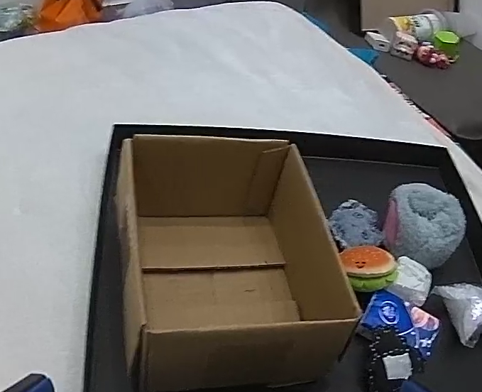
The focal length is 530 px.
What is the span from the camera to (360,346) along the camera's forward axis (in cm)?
43.3

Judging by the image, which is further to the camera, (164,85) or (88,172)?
(164,85)

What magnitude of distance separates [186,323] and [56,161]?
0.821 feet

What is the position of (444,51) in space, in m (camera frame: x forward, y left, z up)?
(0.978, -0.404, 0.295)

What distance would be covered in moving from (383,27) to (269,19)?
255 mm

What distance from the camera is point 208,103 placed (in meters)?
0.666

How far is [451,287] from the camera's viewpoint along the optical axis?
0.458 meters

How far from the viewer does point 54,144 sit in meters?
0.567

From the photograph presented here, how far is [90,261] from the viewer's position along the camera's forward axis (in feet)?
1.496

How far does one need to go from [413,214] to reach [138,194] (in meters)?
0.255

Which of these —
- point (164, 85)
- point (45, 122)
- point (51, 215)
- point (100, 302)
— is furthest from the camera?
point (164, 85)

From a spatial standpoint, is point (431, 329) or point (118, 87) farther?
point (118, 87)

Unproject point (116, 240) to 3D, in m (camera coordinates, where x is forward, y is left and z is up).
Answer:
(0.465, 0.111, -0.039)

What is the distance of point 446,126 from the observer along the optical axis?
2.506ft

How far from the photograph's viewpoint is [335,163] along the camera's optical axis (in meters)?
0.600

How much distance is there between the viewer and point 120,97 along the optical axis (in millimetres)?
652

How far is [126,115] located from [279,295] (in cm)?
30.4

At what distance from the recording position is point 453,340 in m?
0.452

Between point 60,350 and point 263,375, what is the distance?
16.1 centimetres

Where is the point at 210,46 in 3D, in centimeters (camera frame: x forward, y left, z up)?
(77.7, 4.5, 22.6)

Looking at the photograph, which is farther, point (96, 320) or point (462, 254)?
point (462, 254)

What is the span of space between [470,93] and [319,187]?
19.82 inches

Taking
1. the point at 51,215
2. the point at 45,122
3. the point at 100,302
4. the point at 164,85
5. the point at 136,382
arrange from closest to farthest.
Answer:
the point at 136,382, the point at 100,302, the point at 51,215, the point at 45,122, the point at 164,85
